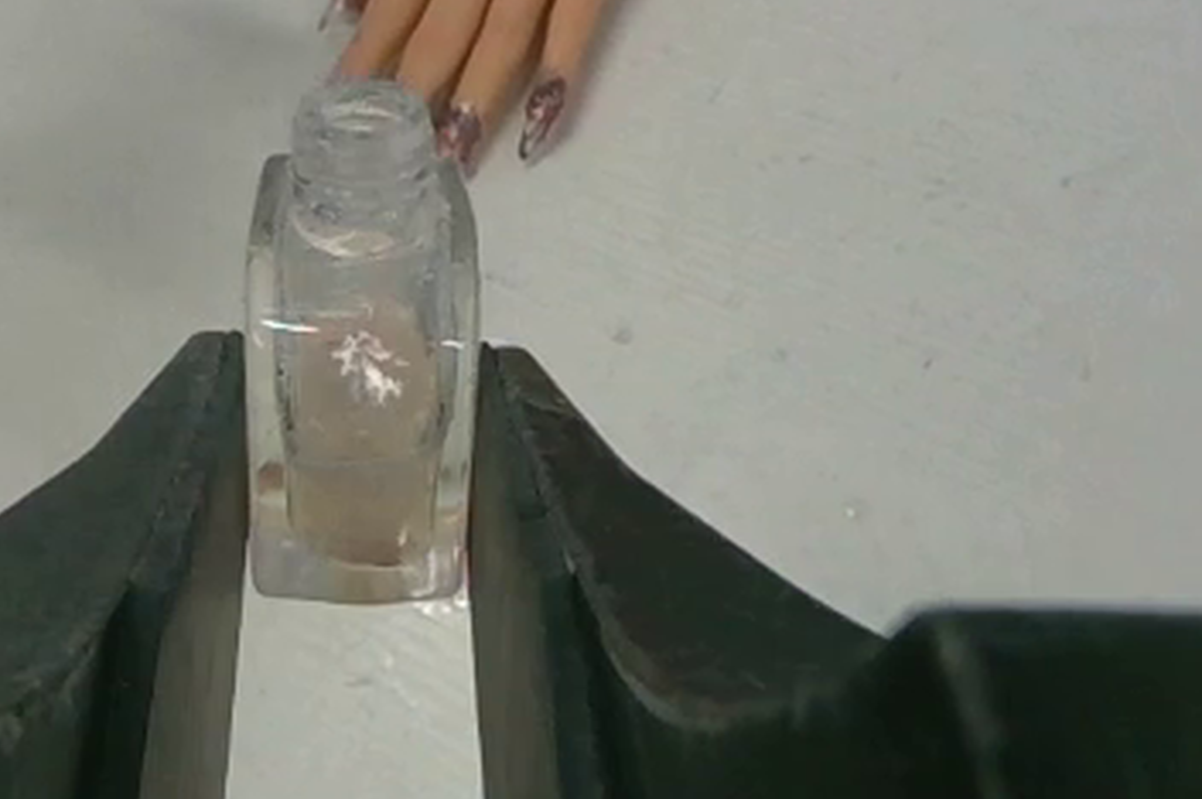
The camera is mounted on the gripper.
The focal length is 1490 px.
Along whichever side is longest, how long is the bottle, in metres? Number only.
0.046
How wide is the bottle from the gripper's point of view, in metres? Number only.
0.020
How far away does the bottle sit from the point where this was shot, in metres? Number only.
0.124
